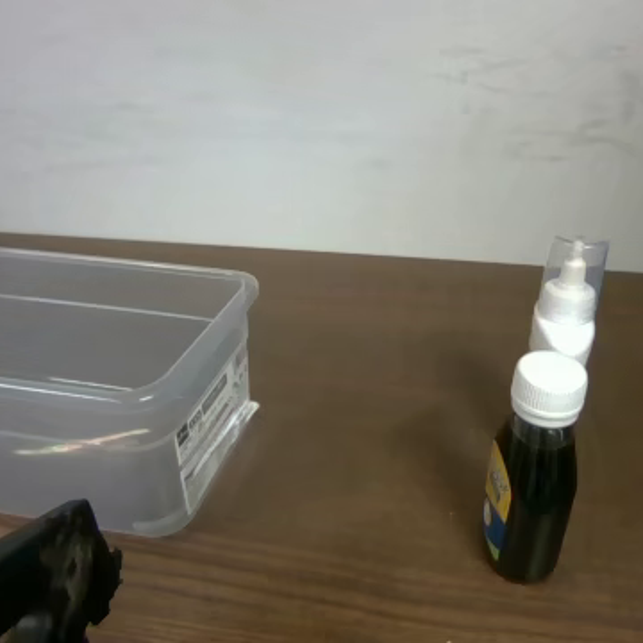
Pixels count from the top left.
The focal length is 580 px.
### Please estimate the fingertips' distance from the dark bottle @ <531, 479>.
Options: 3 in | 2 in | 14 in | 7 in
7 in

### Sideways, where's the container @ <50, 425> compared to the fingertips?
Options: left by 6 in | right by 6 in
left by 6 in

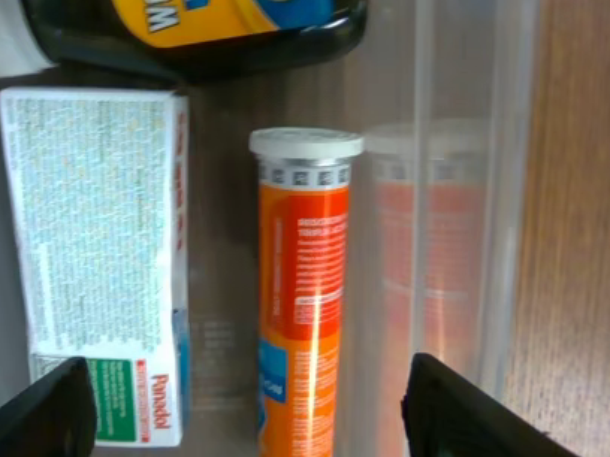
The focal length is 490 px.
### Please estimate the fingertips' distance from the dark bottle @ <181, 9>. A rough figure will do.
4 in

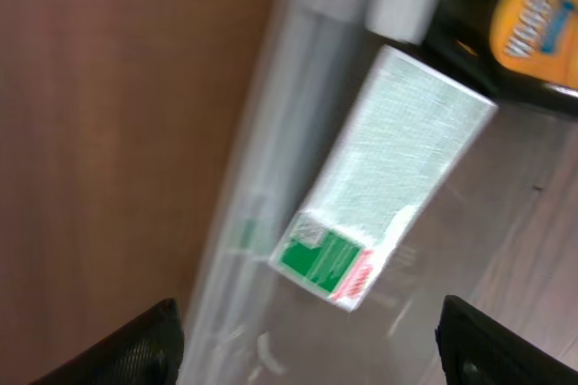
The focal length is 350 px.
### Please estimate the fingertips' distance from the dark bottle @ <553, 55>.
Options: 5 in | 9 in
5 in

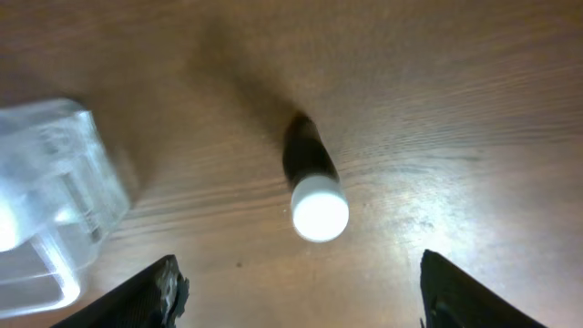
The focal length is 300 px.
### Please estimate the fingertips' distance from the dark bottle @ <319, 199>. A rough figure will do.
2 in

